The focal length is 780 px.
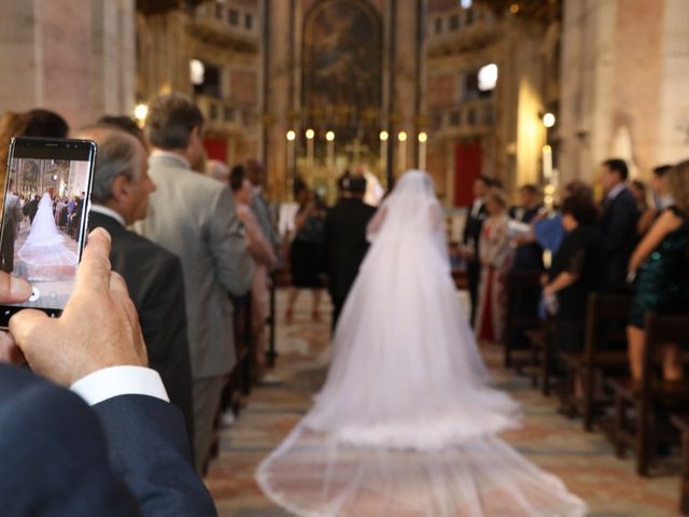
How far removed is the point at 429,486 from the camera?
4891 mm

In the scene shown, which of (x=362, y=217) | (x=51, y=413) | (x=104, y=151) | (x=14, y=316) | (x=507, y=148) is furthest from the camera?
(x=507, y=148)

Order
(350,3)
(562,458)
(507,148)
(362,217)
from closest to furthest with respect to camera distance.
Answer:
1. (562,458)
2. (362,217)
3. (507,148)
4. (350,3)

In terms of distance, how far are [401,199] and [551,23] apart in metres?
13.9

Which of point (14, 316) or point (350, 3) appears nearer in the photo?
point (14, 316)

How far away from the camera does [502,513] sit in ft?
14.7

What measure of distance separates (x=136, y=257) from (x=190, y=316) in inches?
55.6

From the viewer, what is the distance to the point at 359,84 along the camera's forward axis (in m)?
29.9

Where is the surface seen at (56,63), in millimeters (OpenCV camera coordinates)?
(-3357, -2278, 9094)

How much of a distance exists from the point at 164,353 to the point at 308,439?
353 cm

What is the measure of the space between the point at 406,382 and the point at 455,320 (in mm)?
787

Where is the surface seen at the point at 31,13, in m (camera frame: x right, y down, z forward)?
(-2.85, -2.23, 7.12)

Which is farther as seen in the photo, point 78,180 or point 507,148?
point 507,148

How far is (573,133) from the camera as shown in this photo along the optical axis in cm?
1260

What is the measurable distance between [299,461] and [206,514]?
455 centimetres

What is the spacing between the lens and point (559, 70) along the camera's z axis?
19.1 meters

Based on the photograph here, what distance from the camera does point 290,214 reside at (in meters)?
12.8

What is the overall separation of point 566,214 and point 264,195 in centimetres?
314

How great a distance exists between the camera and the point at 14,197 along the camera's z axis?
1.24 meters

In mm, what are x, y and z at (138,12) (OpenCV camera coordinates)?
(-4942, -5897, 18703)

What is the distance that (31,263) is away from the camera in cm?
125

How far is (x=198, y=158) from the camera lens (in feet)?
15.4

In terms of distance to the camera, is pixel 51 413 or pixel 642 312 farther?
pixel 642 312
